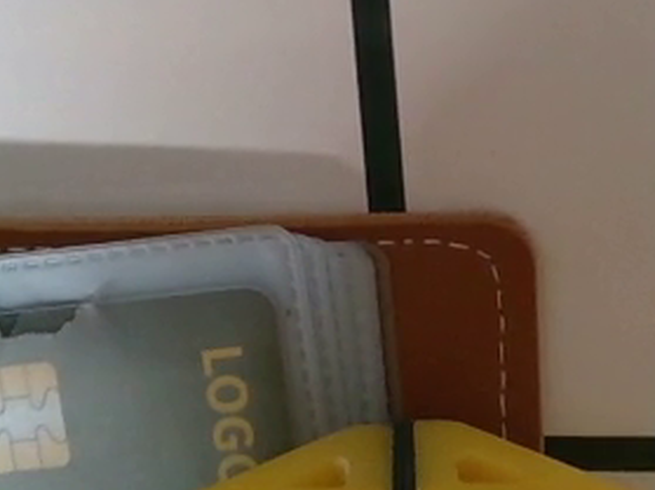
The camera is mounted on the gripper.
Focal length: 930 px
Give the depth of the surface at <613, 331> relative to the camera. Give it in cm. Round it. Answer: Approximately 9 cm
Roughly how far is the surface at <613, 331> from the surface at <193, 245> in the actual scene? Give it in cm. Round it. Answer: Approximately 4 cm
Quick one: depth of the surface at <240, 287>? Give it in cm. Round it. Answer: Approximately 9 cm
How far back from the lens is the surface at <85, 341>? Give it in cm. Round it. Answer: Approximately 10 cm
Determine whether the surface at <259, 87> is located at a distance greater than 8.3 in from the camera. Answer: No
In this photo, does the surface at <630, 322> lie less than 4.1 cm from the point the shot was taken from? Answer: No
